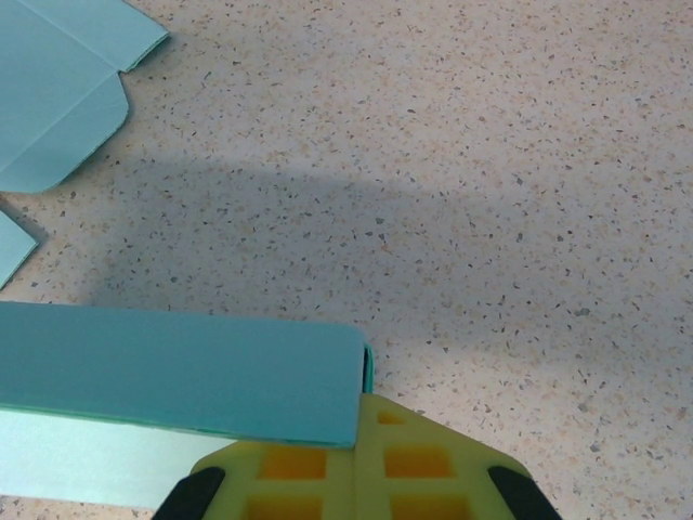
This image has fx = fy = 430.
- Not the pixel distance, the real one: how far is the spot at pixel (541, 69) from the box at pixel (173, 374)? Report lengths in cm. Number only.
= 25.7
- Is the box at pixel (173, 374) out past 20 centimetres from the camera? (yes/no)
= No
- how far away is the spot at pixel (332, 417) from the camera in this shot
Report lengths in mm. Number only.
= 76
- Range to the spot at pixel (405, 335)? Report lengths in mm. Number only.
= 204
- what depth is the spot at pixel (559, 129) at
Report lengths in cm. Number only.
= 23.4
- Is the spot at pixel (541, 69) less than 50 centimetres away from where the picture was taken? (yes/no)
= Yes
